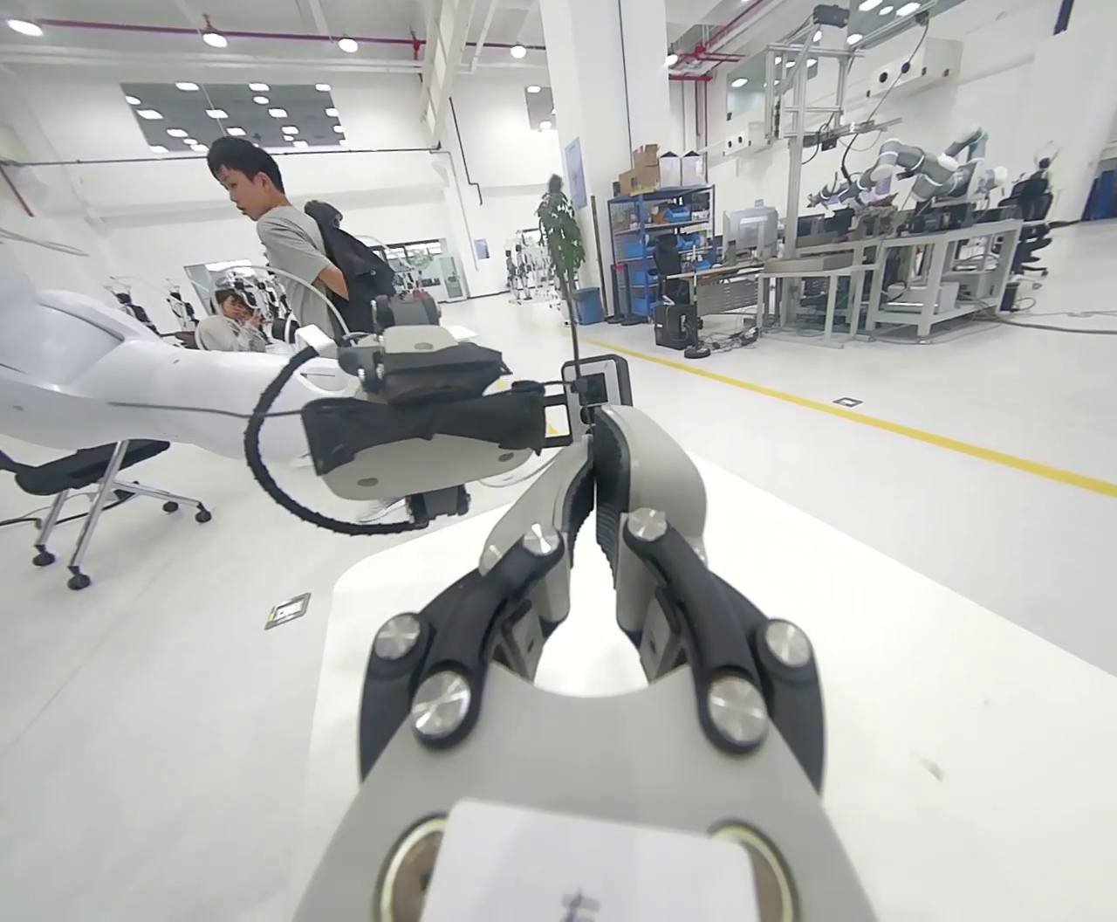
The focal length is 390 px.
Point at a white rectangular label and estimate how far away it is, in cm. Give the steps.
Location: (506, 863)
Endpoints: (437, 861), (749, 861)
Span in the image = 749 − 437 = 312 px
Real span ≈ 3.4 cm
Distance = focal length × real span ÷ span in the image = 390 × 3.4 ÷ 312 = 4.2 cm
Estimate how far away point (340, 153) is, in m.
5.85
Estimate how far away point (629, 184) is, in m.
4.48
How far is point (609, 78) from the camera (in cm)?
405.9
